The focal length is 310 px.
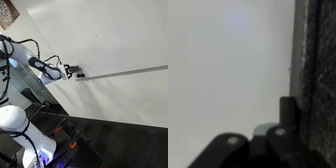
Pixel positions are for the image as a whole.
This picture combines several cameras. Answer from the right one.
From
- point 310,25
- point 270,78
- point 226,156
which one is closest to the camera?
point 226,156

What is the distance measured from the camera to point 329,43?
14.9 centimetres

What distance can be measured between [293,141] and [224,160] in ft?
0.09

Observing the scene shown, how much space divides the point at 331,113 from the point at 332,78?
18mm

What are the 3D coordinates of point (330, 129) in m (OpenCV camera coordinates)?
(0.041, 0.024, 0.157)

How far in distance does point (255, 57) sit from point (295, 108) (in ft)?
0.16

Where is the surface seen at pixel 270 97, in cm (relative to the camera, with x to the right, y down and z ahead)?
(1.2, 0.9, 19.4)

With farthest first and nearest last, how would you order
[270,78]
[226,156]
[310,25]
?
[270,78] → [310,25] → [226,156]

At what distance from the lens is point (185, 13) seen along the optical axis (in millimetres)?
175

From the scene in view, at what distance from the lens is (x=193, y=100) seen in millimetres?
184

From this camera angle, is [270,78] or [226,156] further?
[270,78]

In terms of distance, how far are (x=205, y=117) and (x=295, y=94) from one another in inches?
2.30

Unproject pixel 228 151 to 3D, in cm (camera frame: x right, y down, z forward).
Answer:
(-0.8, 2.4, 11.0)

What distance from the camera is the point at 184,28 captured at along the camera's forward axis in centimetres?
17.7

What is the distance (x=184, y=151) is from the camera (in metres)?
0.19

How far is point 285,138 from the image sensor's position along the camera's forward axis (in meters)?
0.12

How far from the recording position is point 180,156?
18.8cm

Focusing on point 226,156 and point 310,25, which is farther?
point 310,25

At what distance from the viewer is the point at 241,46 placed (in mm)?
185

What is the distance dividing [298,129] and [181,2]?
3.73 inches

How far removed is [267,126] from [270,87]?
5.8cm

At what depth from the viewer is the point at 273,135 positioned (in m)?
0.12

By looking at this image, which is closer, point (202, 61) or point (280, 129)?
point (280, 129)
